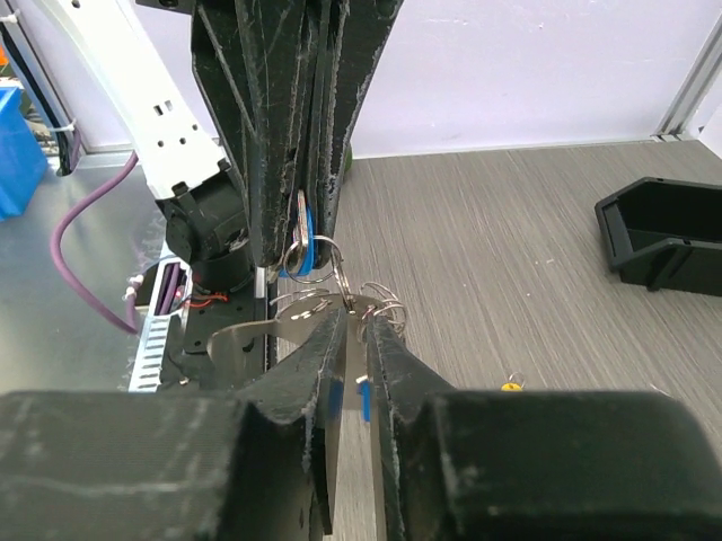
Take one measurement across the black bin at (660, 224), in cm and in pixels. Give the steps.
Physical size ≈ 13.5 cm
Edge pixels: (658, 178), (658, 289)
Apparent size = 289 - 178 = 111 px
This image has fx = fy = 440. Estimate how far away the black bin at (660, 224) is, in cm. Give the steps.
Depth = focal length * physical size / apparent size = 440 * 13.5 / 111 = 53.5 cm
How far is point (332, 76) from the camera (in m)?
0.114
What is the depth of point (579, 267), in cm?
53.4
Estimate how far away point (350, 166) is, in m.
0.666
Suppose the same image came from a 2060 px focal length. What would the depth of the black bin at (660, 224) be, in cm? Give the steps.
Depth = focal length * physical size / apparent size = 2060 * 13.5 / 111 = 250.5 cm
